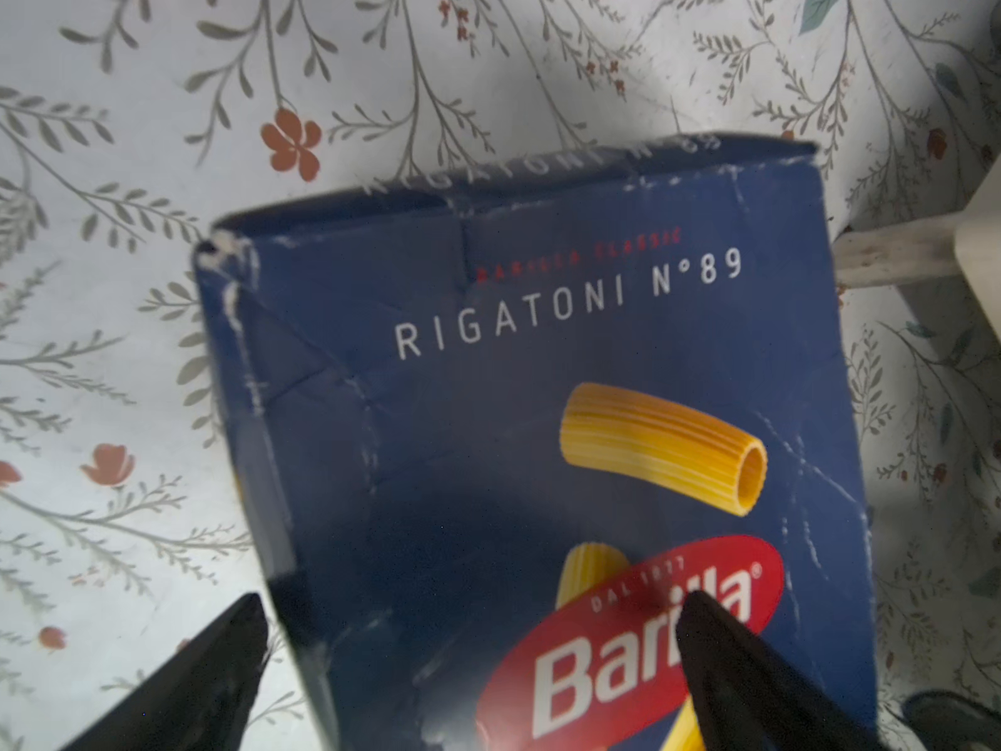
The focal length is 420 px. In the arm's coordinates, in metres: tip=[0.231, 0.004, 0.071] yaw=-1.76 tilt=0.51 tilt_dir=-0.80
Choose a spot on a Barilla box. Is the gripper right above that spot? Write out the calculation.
Barilla box: pixel (532, 373)
Going straight down, the gripper lands at: (471, 613)
Error right in the image ≈ 0.009 m
Error up in the image ≈ 0.052 m
Image right, in the arm's axes = (cos(yaw), sin(yaw)) = (cos(-1.76), sin(-1.76)) = (-0.188, -0.982)
Image up, in the arm's axes = (-sin(yaw), cos(yaw)) = (0.982, -0.188)
Move = error right × image right + error up × image up = 0.009 × (-0.188, -0.982) + 0.052 × (0.982, -0.188) = (0.049, -0.019) m
Goal = tip + move = (0.231, 0.004) + (0.049, -0.019) = (0.280, -0.015) m
Distance to move = √(0.049² + (-0.019)²) = 0.053 m
Lined up (within 0.02 m)? 0.053 ≥ 0.02, so no
